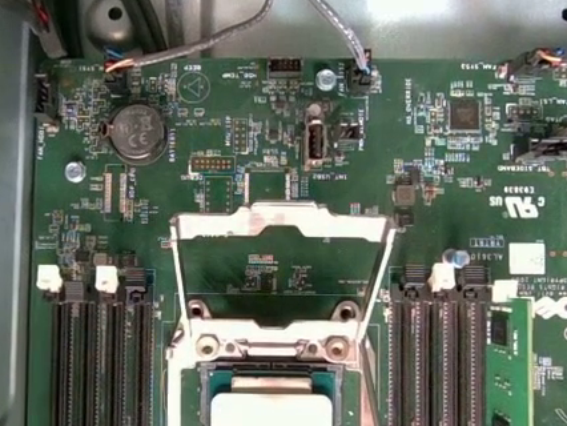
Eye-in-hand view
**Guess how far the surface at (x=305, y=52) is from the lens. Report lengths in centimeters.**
22.2 centimeters.

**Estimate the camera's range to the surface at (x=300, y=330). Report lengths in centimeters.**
18.4 centimeters.

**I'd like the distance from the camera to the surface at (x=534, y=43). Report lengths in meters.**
0.228 meters.

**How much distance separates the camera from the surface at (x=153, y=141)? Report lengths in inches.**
7.6 inches.

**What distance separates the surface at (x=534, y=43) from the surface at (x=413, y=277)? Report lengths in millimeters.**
117 millimeters.

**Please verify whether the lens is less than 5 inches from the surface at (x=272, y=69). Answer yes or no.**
No.

